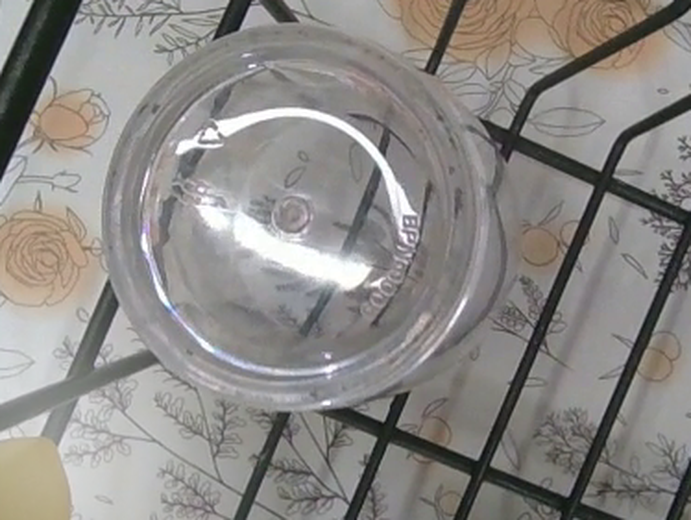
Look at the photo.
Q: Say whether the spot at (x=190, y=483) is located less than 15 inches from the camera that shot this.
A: yes
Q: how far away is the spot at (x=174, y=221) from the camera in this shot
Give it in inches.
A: 4.1
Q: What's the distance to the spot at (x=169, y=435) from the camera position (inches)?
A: 8.2
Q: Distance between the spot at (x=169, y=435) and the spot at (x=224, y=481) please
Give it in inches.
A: 0.8
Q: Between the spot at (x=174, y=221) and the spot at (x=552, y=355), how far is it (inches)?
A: 5.3
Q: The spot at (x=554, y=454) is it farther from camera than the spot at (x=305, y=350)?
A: yes
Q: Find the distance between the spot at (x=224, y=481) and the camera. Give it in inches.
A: 8.3
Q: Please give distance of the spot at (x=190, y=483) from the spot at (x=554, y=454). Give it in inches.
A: 4.0
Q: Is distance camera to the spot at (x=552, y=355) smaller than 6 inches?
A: no
